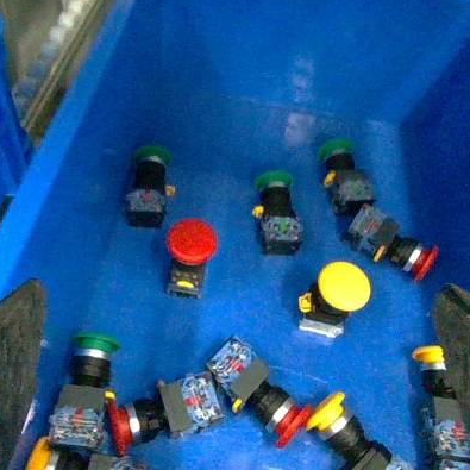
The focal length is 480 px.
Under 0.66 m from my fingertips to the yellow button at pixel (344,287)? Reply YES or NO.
YES.
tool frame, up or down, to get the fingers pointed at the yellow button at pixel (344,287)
Down.
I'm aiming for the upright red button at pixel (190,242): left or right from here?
Left.
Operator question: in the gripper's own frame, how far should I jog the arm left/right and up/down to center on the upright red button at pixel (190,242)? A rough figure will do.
Left 1 cm; down 15 cm.
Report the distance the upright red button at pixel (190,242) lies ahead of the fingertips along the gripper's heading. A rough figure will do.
About 22 cm.
